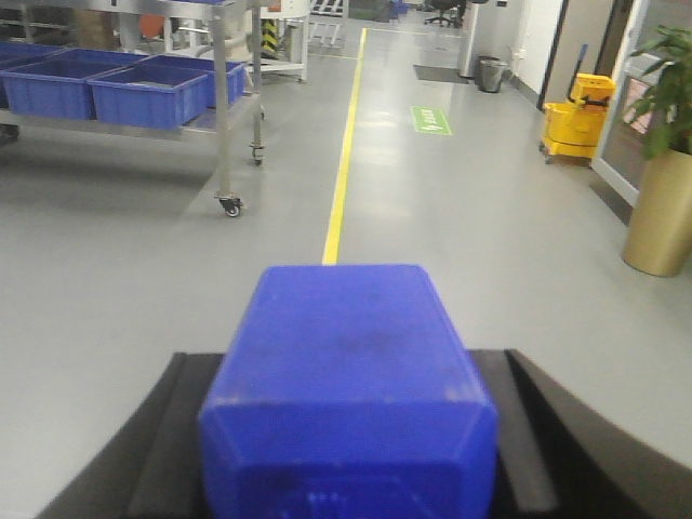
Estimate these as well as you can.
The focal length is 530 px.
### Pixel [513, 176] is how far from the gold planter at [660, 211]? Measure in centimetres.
102.4 centimetres

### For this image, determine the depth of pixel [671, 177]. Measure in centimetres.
214.5 centimetres

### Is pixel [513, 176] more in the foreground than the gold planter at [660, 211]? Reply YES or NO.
NO

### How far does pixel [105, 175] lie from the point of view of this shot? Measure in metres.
2.709 metres

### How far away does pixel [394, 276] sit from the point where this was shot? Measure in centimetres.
11.4 centimetres

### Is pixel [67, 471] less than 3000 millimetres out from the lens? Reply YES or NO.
YES

